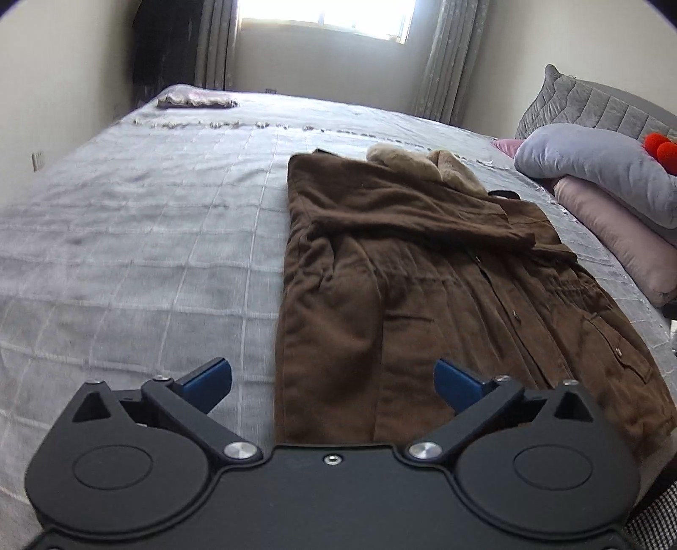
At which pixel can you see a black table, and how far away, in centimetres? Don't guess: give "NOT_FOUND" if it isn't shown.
NOT_FOUND

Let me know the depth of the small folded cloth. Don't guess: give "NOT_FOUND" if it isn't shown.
Approx. 94.8 centimeters.

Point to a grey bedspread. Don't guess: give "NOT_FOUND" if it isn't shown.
(148,236)

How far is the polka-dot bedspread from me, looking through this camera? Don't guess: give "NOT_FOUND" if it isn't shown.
NOT_FOUND

